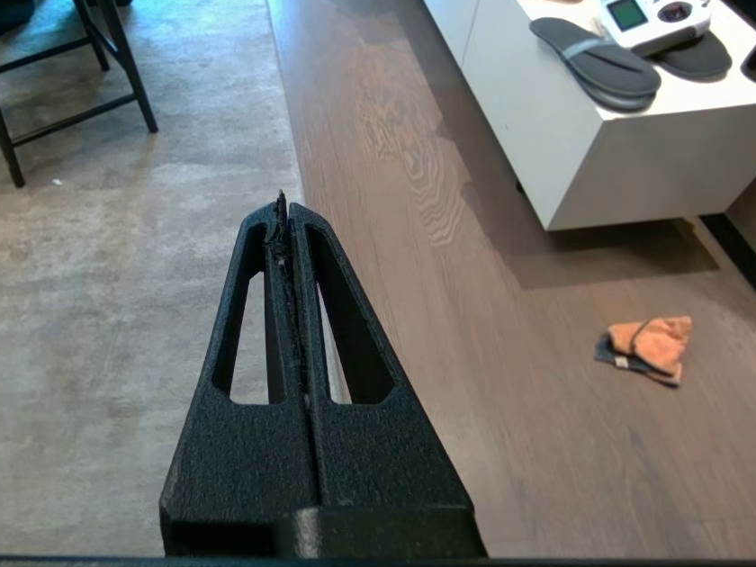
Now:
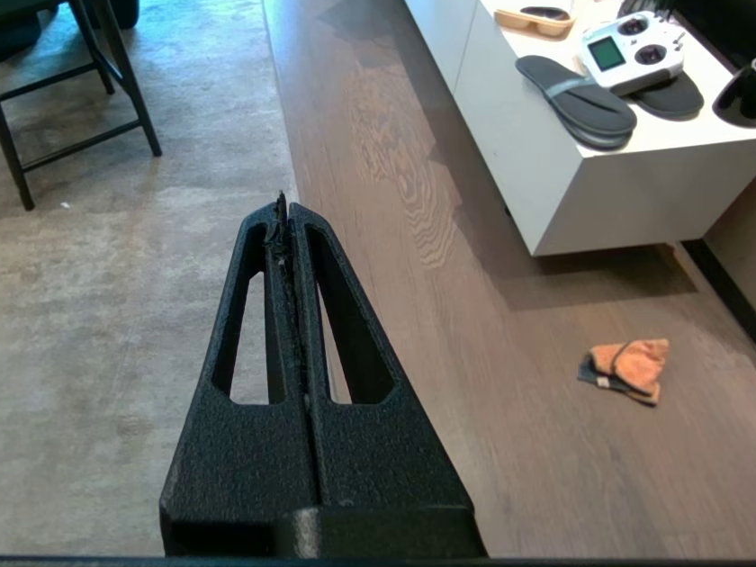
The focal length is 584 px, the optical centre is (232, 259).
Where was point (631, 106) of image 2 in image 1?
[654, 67]
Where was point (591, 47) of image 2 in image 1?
[610, 7]
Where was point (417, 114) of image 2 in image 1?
[422, 90]
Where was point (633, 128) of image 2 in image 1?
[656, 88]
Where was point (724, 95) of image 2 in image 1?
[754, 55]
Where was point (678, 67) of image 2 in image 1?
[704, 24]
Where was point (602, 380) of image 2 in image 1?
[621, 360]
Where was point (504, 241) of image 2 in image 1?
[515, 218]
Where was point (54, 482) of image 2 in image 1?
[41, 466]
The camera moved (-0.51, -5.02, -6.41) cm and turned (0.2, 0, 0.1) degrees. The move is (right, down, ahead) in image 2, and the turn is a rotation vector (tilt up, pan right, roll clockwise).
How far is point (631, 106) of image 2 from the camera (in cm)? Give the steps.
Same point in image 1: (654, 67)
Lens distortion: small
Without the rotation = (654, 67) rotated by (-0.2, 0, -0.1) degrees = (653, 69)
Shift in y = 69 - 106 = -37 px
Pixels from centre = 69 - 259 = -190 px
Depth = (focal length × move down - pixels from centre × move ahead) / shift = (584 × (-5.02) - (-190) × (-6.41)) / (-37) = (-2931.68 - 1217.9) / (-37) = -4149.58 / (-37) = 112.2 cm
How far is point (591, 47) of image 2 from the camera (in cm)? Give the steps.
Same point in image 1: (610, 7)
Lens distortion: small
Without the rotation = (610, 7) rotated by (-0.2, 0, -0.1) degrees = (609, 9)
Shift in y = 9 - 47 = -38 px
Pixels from centre = 9 - 259 = -250 px
Depth = (focal length × move down - pixels from centre × move ahead) / shift = (584 × (-5.02) - (-250) × (-6.41)) / (-38) = (-2931.68 - 1602.5) / (-38) = -4534.18 / (-38) = 119.3 cm
